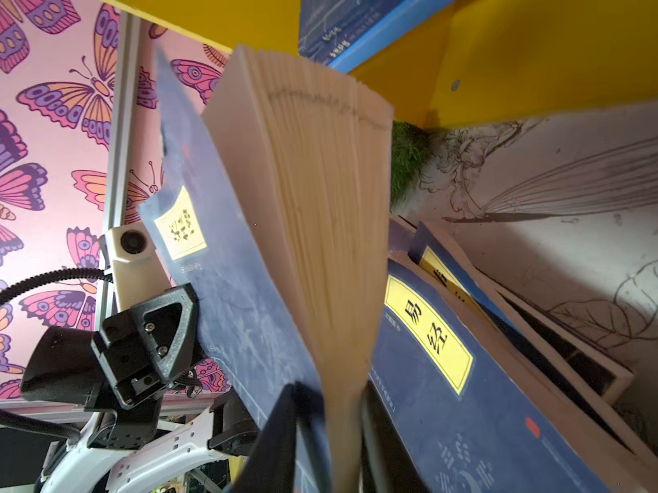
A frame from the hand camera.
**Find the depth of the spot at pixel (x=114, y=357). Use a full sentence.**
The depth of the spot at pixel (x=114, y=357) is 0.22 metres.

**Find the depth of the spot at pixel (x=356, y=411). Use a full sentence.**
The depth of the spot at pixel (x=356, y=411) is 0.09 metres.

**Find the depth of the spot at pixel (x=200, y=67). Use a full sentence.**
The depth of the spot at pixel (x=200, y=67) is 0.55 metres.

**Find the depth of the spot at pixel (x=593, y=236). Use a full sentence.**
The depth of the spot at pixel (x=593, y=236) is 0.17 metres.

